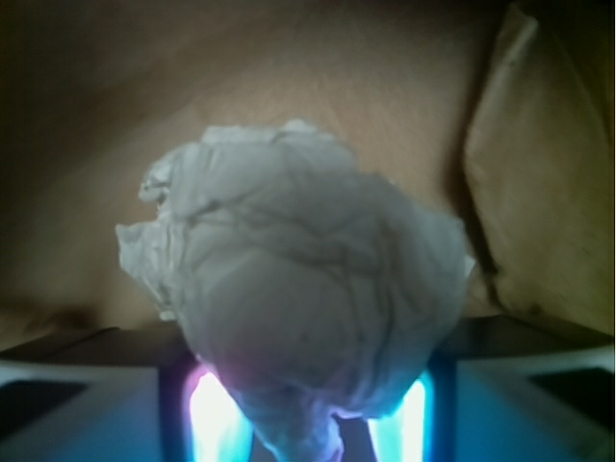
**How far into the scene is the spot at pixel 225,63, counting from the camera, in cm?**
7.2

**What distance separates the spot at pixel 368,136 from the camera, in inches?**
3.1

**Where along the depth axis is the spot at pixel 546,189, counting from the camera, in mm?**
78

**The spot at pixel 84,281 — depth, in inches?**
2.9

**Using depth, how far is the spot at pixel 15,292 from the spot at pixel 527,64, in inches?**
5.6

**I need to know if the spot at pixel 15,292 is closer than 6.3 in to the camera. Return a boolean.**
true

